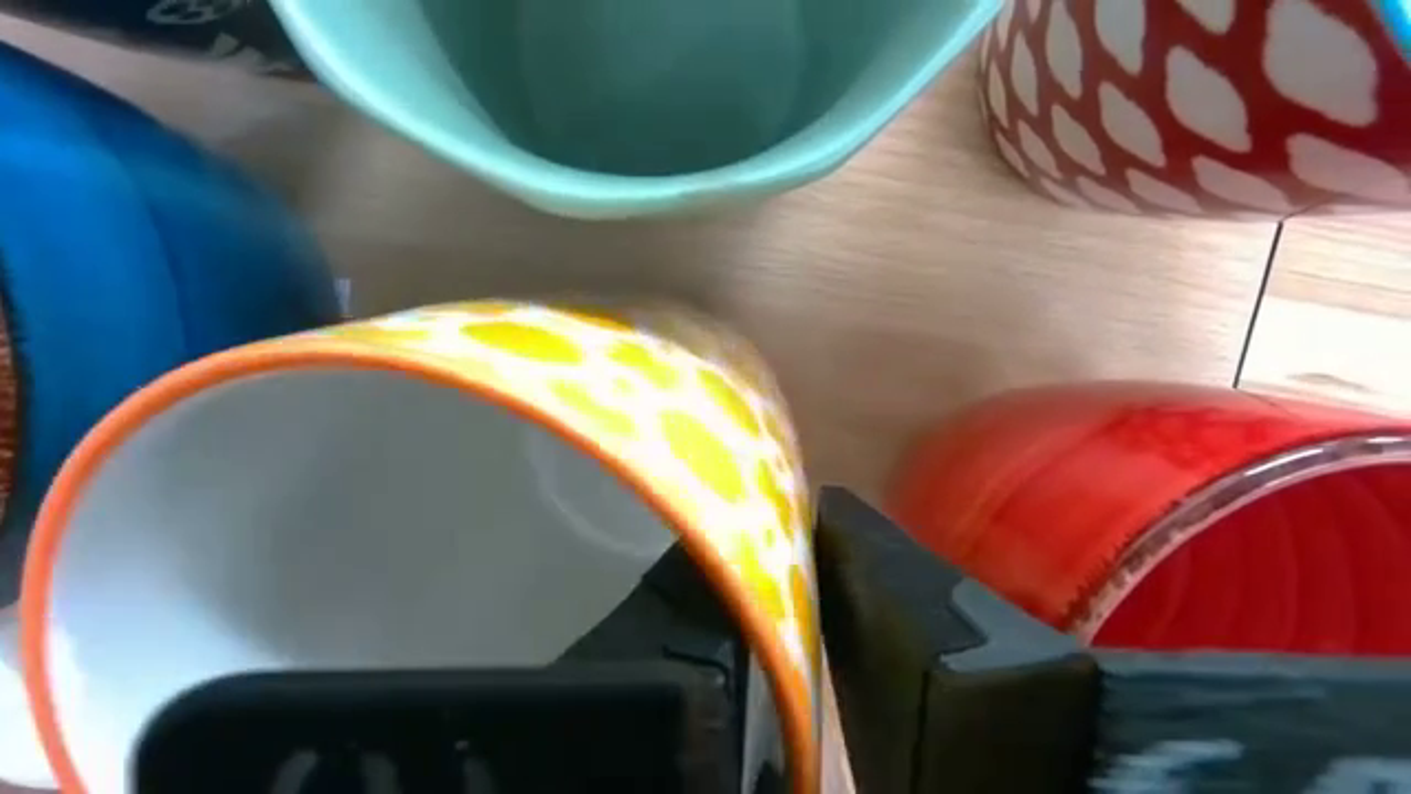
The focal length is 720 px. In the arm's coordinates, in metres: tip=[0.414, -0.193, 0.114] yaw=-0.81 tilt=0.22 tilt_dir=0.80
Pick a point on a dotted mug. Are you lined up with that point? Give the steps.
Dotted mug: pixel (1218, 109)
Spot straight below the gripper: (789, 522)
Gap right in the picture: about 0.057 m
Gap up in the picture: about 0.059 m
Picture right, in the arm's axes = (cos(yaw), sin(yaw)) = (cos(-0.81), sin(-0.81)) = (0.689, -0.724)
Picture up, in the arm's axes = (-sin(yaw), cos(yaw)) = (0.724, 0.689)
Move = gap right * picture right + gap up * picture up = 0.057 * (0.689, -0.724) + 0.059 * (0.724, 0.689) = (0.082, -0.001) m
Goal = tip + move = (0.414, -0.193) + (0.082, -0.001) = (0.496, -0.194) m
Distance to move = sqrt(0.082^2 + (-0.001)^2) = 0.082 m
Lined up (within 0.02 m)? 0.082 >= 0.02, so no
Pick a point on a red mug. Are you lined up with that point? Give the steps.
Red mug: pixel (1178, 514)
Spot straight below the gripper: (789, 522)
Gap right in the picture: about 0.041 m
Gap up in the picture: about 0.009 m
Picture right, in the arm's axes = (cos(yaw), sin(yaw)) = (cos(-0.81), sin(-0.81)) = (0.689, -0.724)
Picture up, in the arm's axes = (-sin(yaw), cos(yaw)) = (0.724, 0.689)
Move = gap right * picture right + gap up * picture up = 0.041 * (0.689, -0.724) + 0.009 * (0.724, 0.689) = (0.035, -0.023) m
Goal = tip + move = (0.414, -0.193) + (0.035, -0.023) = (0.449, -0.216) m
Distance to move = sqrt(0.035^2 + (-0.023)^2) = 0.042 m
Lined up (within 0.02 m)? 0.042 >= 0.02, so no
